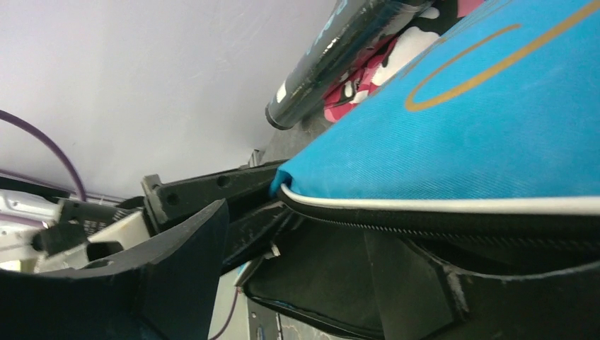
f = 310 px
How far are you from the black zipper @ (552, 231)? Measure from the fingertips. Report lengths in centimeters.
10.5
